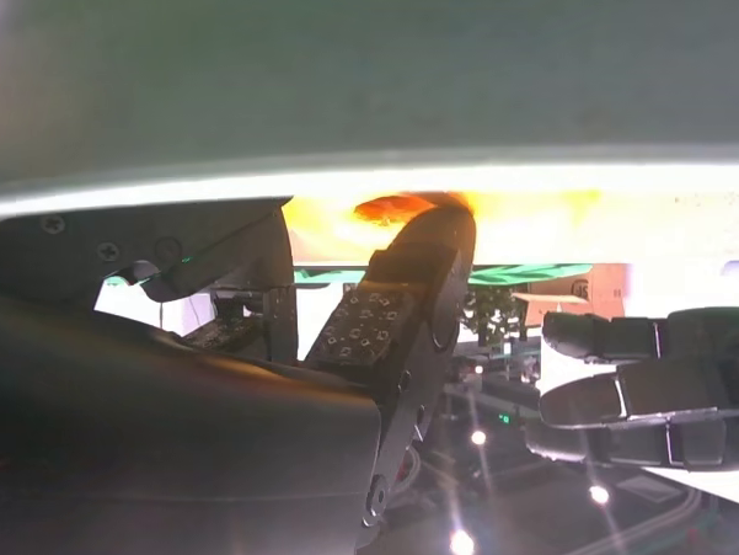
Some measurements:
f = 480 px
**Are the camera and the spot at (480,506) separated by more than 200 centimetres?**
yes

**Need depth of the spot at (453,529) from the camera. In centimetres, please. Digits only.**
369.9

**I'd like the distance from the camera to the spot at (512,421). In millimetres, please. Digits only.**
5495

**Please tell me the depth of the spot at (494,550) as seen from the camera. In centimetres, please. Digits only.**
334.9

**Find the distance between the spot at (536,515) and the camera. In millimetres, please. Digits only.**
3716

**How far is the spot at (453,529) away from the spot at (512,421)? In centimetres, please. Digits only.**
207.7

